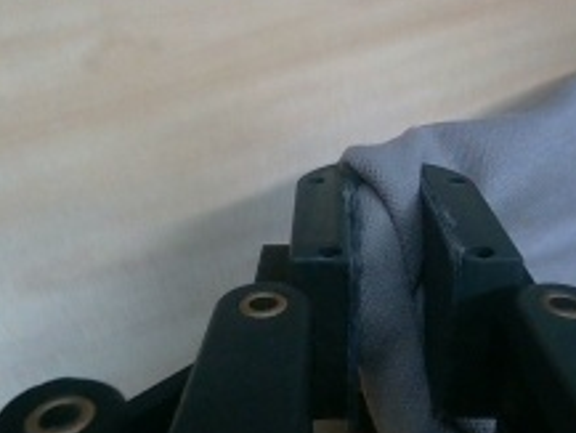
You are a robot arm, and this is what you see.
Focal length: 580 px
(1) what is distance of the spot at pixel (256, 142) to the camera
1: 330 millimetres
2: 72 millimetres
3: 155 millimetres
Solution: 3
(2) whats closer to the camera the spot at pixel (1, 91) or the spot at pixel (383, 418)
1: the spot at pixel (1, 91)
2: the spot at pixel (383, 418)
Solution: 2
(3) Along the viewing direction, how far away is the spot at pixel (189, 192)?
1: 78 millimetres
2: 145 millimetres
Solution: 2
